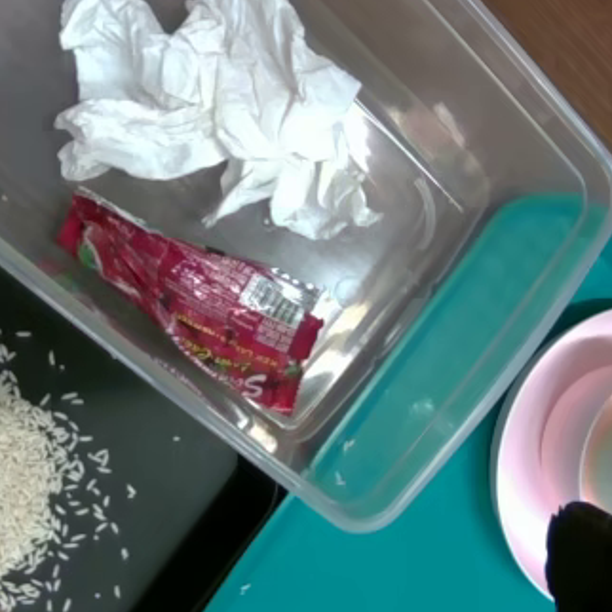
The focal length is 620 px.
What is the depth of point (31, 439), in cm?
30.1
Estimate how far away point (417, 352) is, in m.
0.332
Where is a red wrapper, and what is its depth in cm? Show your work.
Location: (227, 306)
Edges: (61, 230), (307, 358)
Span in pixels = sqrt((307 - 61)**2 + (358 - 230)**2) = 277 px
Physical span ~ 13.2 cm
Depth = focal length * physical span / span in pixels = 620 * 13.2 / 277 = 29.5 cm
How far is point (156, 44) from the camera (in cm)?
25.8
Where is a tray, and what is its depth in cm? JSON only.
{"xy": [417, 584], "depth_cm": 35.5}
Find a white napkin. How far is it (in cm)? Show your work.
Location: (206, 95)
Edges: (57, 124), (356, 92)
Span in pixels = sqrt((356 - 57)**2 + (124 - 92)**2) = 301 px
Physical span ~ 13.2 cm
Depth = focal length * physical span / span in pixels = 620 * 13.2 / 301 = 27.2 cm
